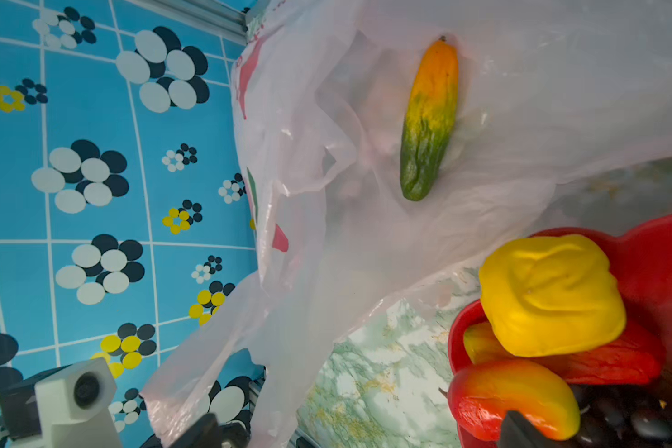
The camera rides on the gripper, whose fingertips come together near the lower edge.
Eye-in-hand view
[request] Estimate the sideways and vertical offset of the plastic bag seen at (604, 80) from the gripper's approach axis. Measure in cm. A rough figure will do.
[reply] Right by 18 cm; up by 10 cm
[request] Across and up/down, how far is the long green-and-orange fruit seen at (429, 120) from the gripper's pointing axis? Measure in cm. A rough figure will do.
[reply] Right by 7 cm; up by 7 cm
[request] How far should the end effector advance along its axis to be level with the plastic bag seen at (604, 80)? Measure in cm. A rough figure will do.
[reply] 18 cm
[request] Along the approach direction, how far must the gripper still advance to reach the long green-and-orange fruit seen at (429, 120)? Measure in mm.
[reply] 223 mm
